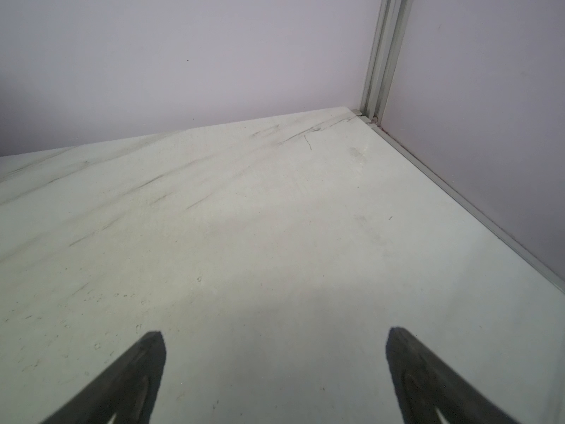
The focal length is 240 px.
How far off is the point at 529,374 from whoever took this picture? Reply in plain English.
Looks like 14.9 centimeters.

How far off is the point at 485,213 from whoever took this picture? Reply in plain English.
Looks like 29.7 centimeters.

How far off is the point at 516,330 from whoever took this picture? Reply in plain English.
Looks like 16.6 centimeters.

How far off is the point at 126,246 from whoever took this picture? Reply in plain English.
Looks like 20.6 centimeters.

